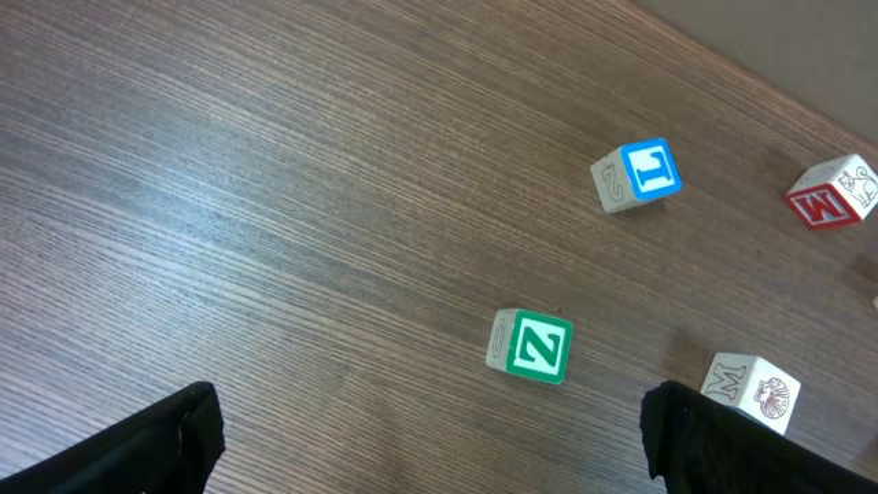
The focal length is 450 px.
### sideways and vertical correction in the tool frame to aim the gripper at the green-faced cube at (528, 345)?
Go 4.2 cm to the right and 6.0 cm down.

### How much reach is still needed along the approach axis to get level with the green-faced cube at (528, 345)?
9.6 cm along the approach axis.

